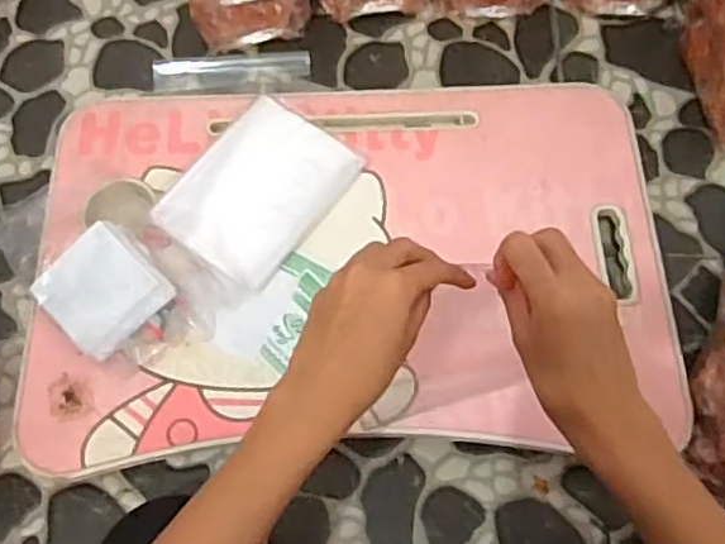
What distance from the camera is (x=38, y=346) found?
0.659m

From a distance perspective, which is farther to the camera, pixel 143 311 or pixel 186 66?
pixel 186 66

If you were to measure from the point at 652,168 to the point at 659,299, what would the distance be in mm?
174

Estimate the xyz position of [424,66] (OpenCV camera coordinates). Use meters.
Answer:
(0.070, -0.232, 0.837)

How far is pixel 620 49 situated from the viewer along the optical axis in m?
0.866

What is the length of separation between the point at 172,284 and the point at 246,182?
118 mm

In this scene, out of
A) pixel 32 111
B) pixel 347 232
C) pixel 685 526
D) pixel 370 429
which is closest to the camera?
pixel 685 526

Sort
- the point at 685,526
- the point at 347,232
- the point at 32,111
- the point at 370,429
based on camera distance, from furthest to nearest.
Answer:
the point at 32,111 → the point at 347,232 → the point at 370,429 → the point at 685,526

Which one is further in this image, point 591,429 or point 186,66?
point 186,66

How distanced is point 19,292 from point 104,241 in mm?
123

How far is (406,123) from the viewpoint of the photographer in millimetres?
773

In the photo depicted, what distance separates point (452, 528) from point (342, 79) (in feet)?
1.612

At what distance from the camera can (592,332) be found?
38.9 centimetres

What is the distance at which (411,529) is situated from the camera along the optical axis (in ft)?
2.106

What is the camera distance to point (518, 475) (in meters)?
0.662

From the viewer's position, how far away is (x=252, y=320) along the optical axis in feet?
2.217

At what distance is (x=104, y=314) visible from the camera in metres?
0.640

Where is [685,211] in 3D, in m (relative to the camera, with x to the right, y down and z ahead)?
(0.330, -0.061, 0.768)

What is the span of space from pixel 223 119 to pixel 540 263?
0.469m

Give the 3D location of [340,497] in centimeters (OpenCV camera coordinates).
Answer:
(-1.9, 19.9, 65.0)

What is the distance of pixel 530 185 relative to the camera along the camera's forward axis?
0.723 metres

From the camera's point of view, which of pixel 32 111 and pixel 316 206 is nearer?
pixel 316 206

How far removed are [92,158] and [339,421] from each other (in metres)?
0.473
